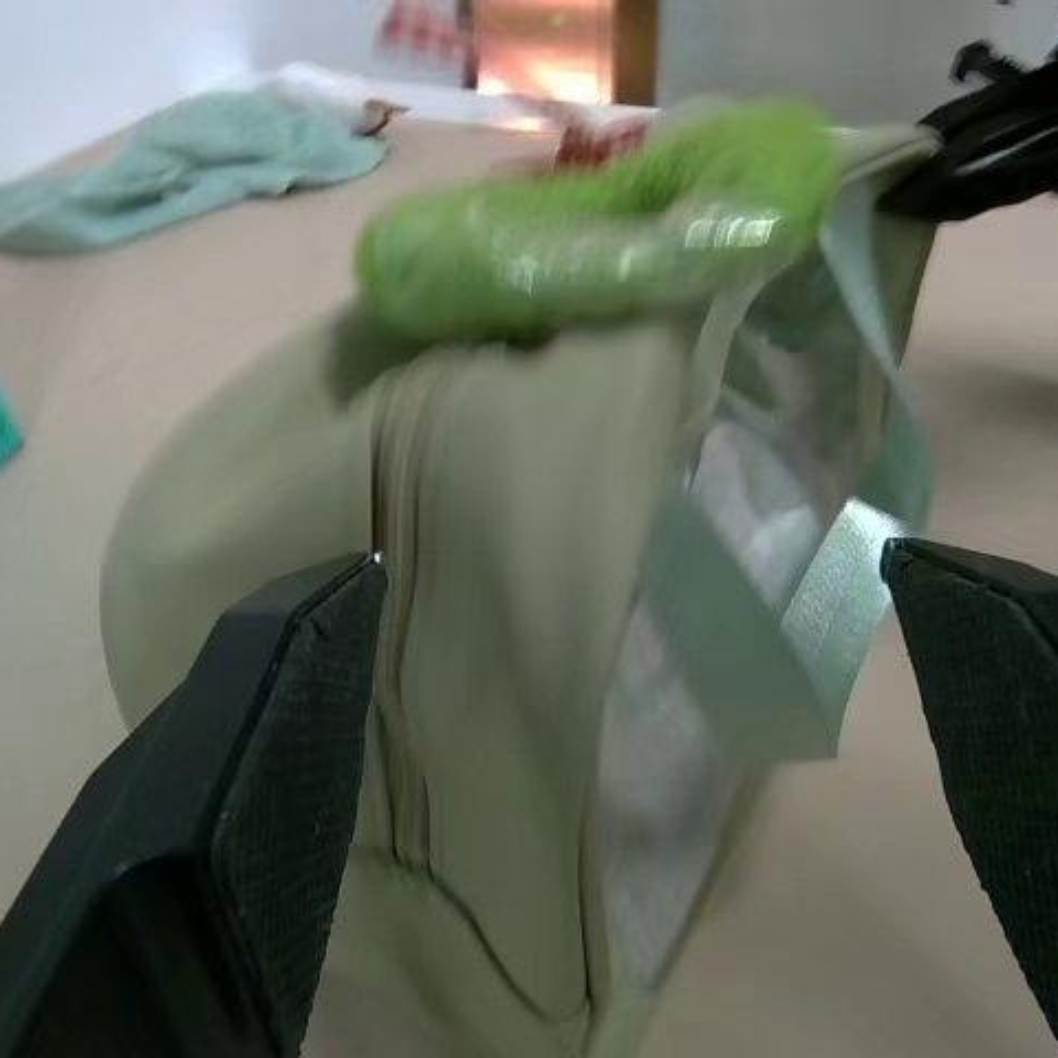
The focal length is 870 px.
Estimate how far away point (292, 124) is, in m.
0.614
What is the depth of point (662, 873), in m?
0.197
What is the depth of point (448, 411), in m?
0.120
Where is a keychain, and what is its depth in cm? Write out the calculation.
Pixel: (591, 214)
Endpoints: (364, 304), (840, 164)
Size in pixels = √((840 − 364)² + (304 − 164)²) = 496 px
Real size ≈ 8.1 cm
Depth = focal length × real size ÷ size in pixels = 870 × 8.1 ÷ 496 = 14.2 cm
